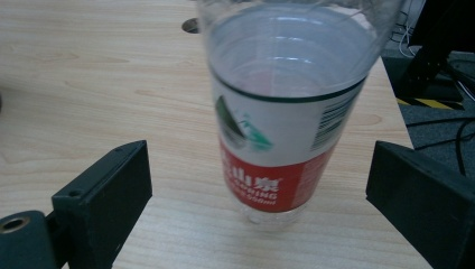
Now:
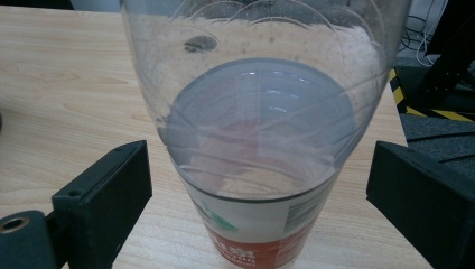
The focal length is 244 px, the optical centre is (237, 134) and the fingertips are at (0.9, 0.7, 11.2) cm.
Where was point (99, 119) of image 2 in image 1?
[102, 95]
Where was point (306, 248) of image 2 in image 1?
[312, 200]
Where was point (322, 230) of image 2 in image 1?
[326, 185]
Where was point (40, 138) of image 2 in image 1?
[44, 113]
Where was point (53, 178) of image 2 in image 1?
[61, 149]
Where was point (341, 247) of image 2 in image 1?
[344, 199]
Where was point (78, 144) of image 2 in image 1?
[84, 117]
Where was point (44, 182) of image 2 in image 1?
[52, 153]
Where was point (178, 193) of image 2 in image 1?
[189, 158]
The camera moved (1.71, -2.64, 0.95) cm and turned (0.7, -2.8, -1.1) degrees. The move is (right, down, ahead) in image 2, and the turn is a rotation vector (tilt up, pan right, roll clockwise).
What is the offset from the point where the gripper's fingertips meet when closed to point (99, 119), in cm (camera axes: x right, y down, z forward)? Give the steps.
Match in image 1: (102, 95)
Lens distortion: small
Corrected for the turn = (102, 95) rotated by (-0.7, 2.8, 1.1) degrees = (118, 97)
Shift in y = 97 - 119 = -22 px
Pixels from centre = 97 - 134 = -37 px
Depth = (focal length * move down - pixels from centre * move ahead) / shift = (244 * (-2.64) - (-37) * 0.95) / (-22) = (-644.16 - (-35.15)) / (-22) = -609.01 / (-22) = 27.7 cm
Right of the camera = (x - centre x) * depth / focal length = (99 - 237) * 27.7 / 244 = -15.7 cm
Down from the camera = (y - centre y) * depth / focal length = (119 - 134) * 27.7 / 244 = -1.7 cm
From the fingertips = (right, down, depth) - fingertips = (-15.7, -1.7, 27.7) - (0.9, 0.7, 11.2) = (-16.6, -2.4, 16.5) cm
Between the fingers? no
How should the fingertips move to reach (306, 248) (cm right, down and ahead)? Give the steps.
Match in image 1: (312, 200)
Lens distortion: small
Corrected for the turn = (312, 200) rotated by (-0.7, 2.8, 1.1) degrees = (324, 206)
Shift in y = 206 - 248 = -42 px
Pixels from centre = 206 - 134 = 72 px
Depth = (focal length * move down - pixels from centre * move ahead) / shift = (244 * (-2.64) - 72 * 0.95) / (-42) = (-644.16 - 68.4) / (-42) = -712.56 / (-42) = 17.0 cm
Right of the camera = (x - centre x) * depth / focal length = (306 - 237) * 17.0 / 244 = 4.8 cm
Down from the camera = (y - centre y) * depth / focal length = (248 - 134) * 17.0 / 244 = 7.9 cm
From the fingertips = (right, down, depth) - fingertips = (4.8, 7.9, 17.0) - (0.9, 0.7, 11.2) = (3.9, 7.2, 5.8) cm
Between the fingers? no
